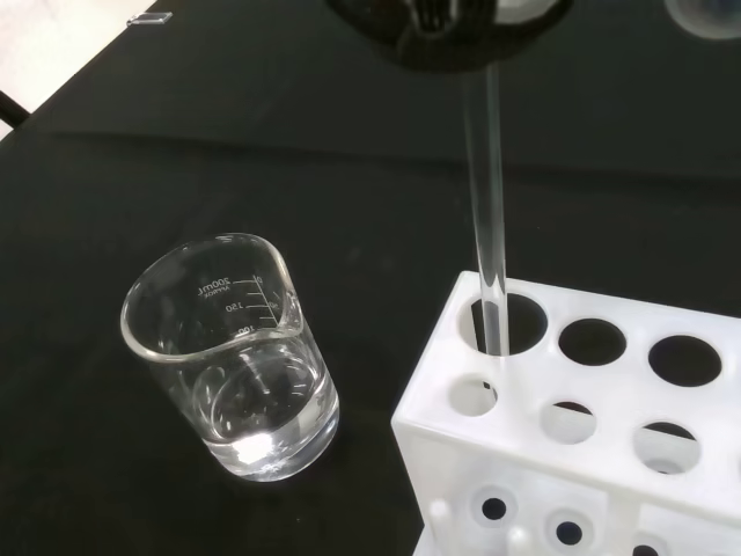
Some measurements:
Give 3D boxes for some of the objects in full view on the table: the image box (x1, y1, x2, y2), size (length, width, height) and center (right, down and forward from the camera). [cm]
1. clear glass beaker: [120, 234, 339, 481], [6.8, 6.4, 9.9], [-5.6, 3.9, 31.3] cm

